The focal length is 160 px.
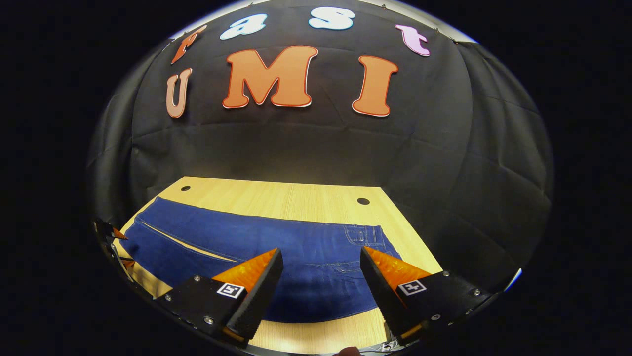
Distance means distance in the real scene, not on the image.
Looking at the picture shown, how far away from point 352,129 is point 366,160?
15.7 centimetres

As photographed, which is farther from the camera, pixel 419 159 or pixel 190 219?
pixel 419 159

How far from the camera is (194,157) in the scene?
0.563 metres

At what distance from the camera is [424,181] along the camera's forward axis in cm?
59.5

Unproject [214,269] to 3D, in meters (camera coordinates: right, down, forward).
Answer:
(-0.220, 0.213, 0.235)

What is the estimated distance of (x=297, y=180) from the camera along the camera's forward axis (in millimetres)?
649

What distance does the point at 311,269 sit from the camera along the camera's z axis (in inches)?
11.27

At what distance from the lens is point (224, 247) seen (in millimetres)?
304

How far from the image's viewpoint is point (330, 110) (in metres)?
0.486

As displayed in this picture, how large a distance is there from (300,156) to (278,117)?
0.183m

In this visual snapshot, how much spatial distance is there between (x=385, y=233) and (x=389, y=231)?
1.7 cm

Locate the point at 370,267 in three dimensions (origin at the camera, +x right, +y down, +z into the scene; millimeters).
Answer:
(44, 79, 108)

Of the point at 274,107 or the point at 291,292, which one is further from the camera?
the point at 274,107

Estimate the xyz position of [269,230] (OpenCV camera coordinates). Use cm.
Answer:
(-12.7, 14.6, 39.3)

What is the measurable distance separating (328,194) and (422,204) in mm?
463

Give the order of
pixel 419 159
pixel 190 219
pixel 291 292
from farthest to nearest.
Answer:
1. pixel 419 159
2. pixel 190 219
3. pixel 291 292

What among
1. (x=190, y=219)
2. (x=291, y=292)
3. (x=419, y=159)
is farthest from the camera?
(x=419, y=159)

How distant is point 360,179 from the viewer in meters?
0.658

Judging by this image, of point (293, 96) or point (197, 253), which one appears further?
point (293, 96)

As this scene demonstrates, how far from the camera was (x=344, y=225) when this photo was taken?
17.39 inches

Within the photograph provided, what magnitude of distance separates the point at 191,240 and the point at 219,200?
0.751 feet

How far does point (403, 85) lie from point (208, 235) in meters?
0.849

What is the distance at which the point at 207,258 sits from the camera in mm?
257
